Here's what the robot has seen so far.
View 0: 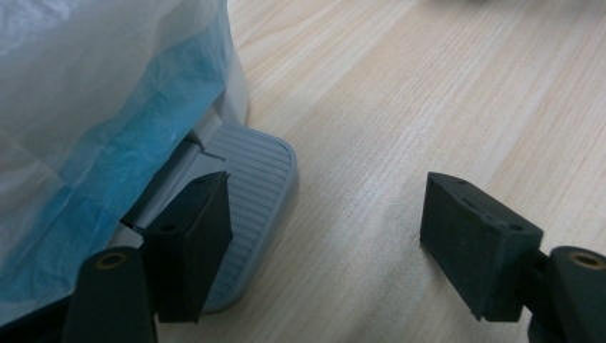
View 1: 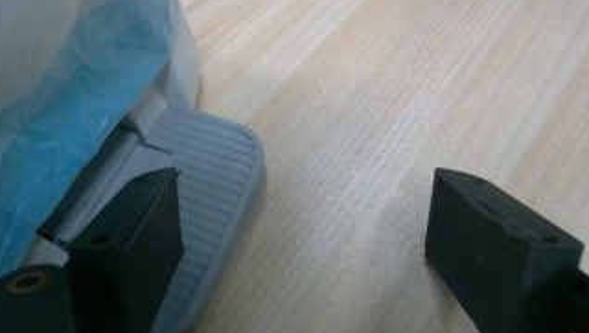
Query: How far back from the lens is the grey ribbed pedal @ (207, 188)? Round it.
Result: Approx. 12 cm.
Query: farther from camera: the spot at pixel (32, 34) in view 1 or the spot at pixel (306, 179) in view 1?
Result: The spot at pixel (306, 179) in view 1.
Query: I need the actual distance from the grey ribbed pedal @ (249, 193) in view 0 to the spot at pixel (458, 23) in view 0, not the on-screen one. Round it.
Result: Approx. 15 cm.
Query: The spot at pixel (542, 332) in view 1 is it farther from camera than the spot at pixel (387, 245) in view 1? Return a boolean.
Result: False
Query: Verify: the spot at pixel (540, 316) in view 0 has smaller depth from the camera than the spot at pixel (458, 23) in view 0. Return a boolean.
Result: True
